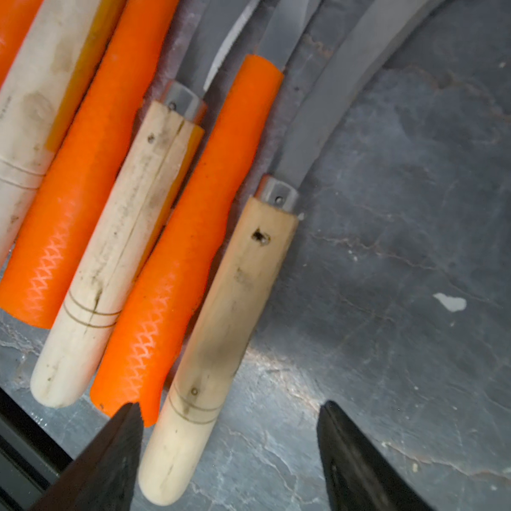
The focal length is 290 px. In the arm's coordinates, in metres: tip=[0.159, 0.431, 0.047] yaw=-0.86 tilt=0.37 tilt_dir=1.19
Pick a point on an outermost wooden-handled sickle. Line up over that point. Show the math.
Outermost wooden-handled sickle: pixel (222, 319)
Spot straight below the gripper: (246, 364)
Error right in the picture ≈ -0.006 m
Error up in the picture ≈ 0.027 m
Picture right, in the arm's axes = (cos(yaw), sin(yaw)) = (cos(-0.86), sin(-0.86)) = (0.652, -0.758)
Picture up, in the arm's axes = (-sin(yaw), cos(yaw)) = (0.758, 0.652)
Move = error right × picture right + error up × picture up = -0.006 × (0.652, -0.758) + 0.027 × (0.758, 0.652) = (0.017, 0.022) m
Goal = tip + move = (0.159, 0.431) + (0.017, 0.022) = (0.176, 0.453) m
Distance to move = √(0.017² + 0.022²) = 0.028 m
Lined up to begin with (within 0.02 m)? 0.028 ≥ 0.02, so no
